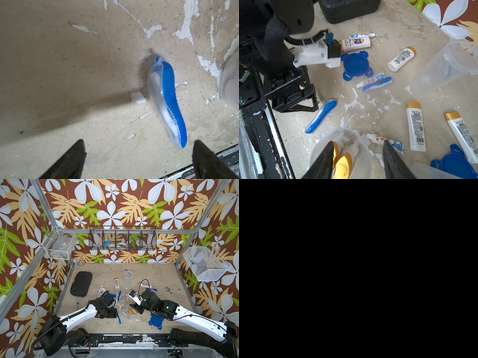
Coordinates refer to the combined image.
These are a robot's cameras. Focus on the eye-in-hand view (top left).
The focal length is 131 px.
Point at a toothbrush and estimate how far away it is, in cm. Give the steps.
Location: (167, 104)
Endpoints: (154, 105), (177, 101)
Apparent size = √((177 - 154)² + (105 - 101)²) = 23 px
True size ≈ 2.2 cm
Depth = focal length · true size / apparent size = 131 · 2.2 / 23 = 12.5 cm
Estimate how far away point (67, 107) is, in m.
0.11
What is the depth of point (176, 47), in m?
0.12
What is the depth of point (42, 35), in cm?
8.6
